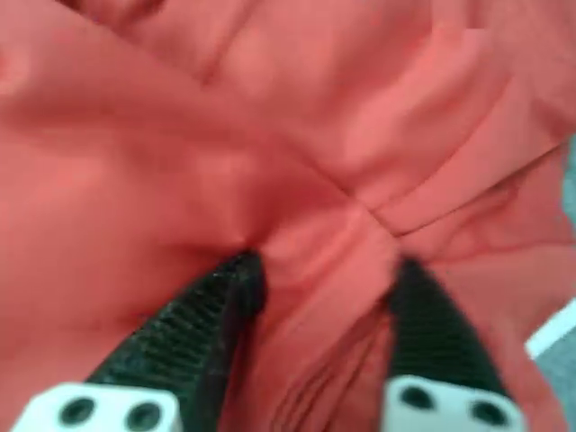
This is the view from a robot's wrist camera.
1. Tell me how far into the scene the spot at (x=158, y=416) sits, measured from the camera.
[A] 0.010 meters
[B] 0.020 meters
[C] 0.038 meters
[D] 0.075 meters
[D] 0.075 meters
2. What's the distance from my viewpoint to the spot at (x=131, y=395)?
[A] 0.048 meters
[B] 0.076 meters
[B] 0.076 meters
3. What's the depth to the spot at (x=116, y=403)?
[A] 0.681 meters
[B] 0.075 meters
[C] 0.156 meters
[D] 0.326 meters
[B] 0.075 meters
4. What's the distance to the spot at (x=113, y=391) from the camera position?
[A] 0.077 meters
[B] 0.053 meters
[A] 0.077 meters
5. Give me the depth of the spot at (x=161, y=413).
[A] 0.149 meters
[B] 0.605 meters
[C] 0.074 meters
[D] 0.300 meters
[C] 0.074 meters
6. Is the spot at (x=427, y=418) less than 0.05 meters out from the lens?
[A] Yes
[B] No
[B] No
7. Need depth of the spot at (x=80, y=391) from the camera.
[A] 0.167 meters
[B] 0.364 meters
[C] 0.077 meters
[C] 0.077 meters
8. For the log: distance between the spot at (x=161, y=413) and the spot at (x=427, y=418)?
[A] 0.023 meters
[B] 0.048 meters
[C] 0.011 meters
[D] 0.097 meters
[B] 0.048 meters
